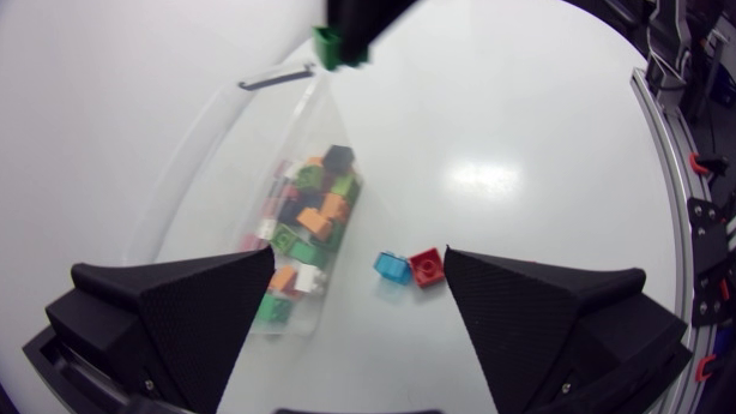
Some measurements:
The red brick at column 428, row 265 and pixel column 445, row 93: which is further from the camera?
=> Pixel column 445, row 93.
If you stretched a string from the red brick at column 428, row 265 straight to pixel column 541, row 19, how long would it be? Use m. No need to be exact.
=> 0.64 meters.
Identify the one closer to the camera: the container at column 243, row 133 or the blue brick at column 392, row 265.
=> The blue brick.
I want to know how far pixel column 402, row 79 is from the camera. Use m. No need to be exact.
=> 0.46 meters.
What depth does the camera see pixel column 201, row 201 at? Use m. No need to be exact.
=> 0.29 meters.
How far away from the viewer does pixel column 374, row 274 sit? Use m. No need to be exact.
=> 0.31 meters.
